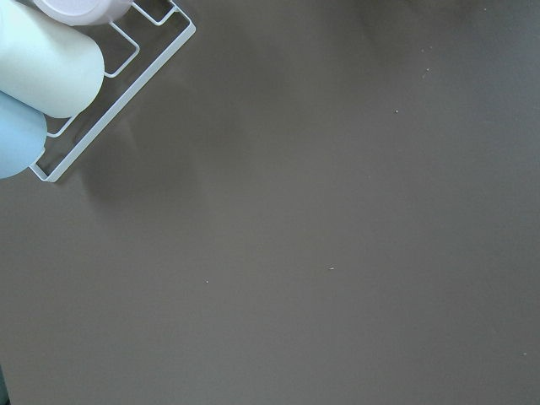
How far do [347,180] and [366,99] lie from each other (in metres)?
0.08

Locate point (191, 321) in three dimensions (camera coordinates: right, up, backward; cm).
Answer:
(-7.9, -11.7, -39.2)

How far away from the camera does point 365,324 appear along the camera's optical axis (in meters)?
0.37

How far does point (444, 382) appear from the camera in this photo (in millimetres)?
356

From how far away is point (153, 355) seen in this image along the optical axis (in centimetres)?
39.6

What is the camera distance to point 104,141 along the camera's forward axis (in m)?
0.41

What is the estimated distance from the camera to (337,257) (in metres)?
0.38

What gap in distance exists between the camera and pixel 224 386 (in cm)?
38.4

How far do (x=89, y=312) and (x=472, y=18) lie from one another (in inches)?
18.75

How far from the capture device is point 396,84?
1.231 ft

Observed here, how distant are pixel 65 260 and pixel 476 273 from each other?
408 mm

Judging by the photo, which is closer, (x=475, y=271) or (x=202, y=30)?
(x=475, y=271)

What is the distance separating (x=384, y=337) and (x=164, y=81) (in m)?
0.33

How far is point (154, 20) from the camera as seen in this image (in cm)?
39.6

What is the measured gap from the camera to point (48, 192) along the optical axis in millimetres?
421

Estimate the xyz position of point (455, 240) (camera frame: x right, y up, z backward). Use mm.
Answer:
(170, -33, -361)

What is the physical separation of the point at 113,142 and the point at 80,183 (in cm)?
5.7

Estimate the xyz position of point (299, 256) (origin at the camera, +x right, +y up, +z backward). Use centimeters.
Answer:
(2.9, -5.0, -38.0)

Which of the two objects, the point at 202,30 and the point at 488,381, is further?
the point at 202,30

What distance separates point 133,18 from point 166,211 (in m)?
0.21
